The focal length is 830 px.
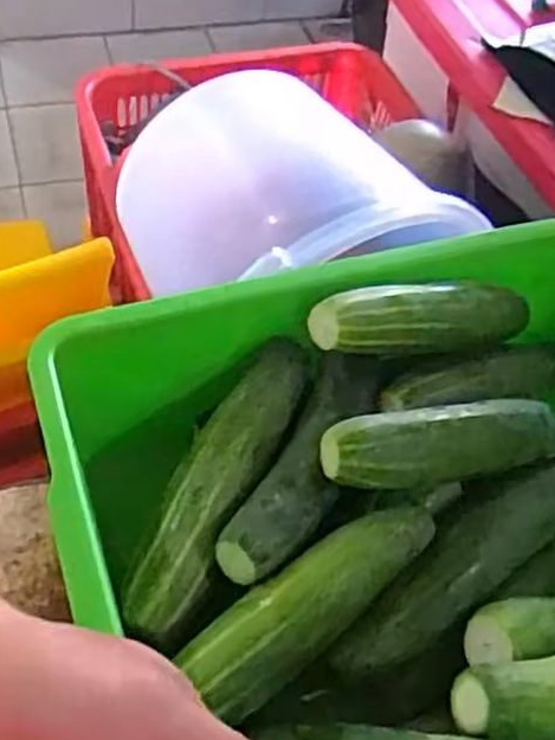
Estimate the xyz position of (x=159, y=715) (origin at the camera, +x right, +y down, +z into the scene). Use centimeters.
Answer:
(-3.4, 9.8, 24.3)

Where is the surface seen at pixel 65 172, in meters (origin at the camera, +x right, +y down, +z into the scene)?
(-0.488, -0.455, 1.870)

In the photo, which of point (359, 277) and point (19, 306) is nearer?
point (359, 277)

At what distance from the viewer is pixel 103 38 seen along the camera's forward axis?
2.323 m

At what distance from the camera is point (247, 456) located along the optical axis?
475 millimetres

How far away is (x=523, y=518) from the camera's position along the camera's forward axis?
484 mm

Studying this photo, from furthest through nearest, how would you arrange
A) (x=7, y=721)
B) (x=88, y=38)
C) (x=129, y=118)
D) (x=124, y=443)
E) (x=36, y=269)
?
1. (x=88, y=38)
2. (x=129, y=118)
3. (x=36, y=269)
4. (x=124, y=443)
5. (x=7, y=721)

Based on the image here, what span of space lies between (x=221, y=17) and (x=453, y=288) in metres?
2.104

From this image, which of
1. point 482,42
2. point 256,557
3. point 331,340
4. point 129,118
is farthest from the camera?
point 129,118

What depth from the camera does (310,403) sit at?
19.86 inches

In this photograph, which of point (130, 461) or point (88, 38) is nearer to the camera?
point (130, 461)

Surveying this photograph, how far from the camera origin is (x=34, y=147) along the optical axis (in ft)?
6.190

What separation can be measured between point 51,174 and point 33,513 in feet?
4.879

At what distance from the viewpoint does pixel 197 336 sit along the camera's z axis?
509 mm

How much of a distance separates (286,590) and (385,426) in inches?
3.93

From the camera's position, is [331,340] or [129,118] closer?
[331,340]

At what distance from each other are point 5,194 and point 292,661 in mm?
1657

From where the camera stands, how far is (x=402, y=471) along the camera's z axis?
455 mm

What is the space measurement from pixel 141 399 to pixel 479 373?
21.8 cm

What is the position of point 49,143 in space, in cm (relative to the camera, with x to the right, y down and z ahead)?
(-54.0, -53.4, 191.4)

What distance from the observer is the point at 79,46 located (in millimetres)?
2312

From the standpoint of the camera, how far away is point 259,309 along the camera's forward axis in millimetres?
504

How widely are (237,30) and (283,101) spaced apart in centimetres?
188.6
